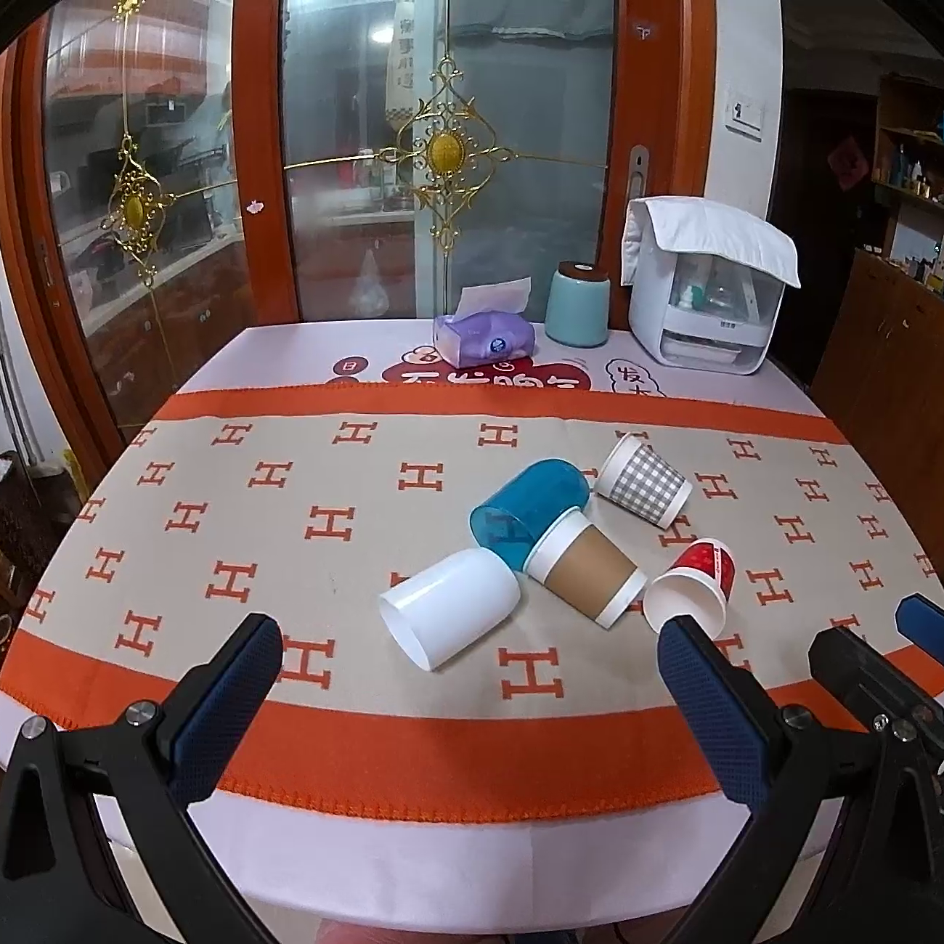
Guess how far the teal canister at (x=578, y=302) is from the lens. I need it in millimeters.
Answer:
approx. 681mm
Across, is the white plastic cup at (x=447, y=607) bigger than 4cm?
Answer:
yes
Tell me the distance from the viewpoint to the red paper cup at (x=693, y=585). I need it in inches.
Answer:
approx. 12.0in
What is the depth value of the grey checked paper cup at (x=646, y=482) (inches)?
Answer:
approx. 15.8in
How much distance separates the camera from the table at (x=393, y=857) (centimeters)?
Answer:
approx. 21.3cm
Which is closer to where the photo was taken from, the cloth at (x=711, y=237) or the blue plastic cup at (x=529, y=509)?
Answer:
the blue plastic cup
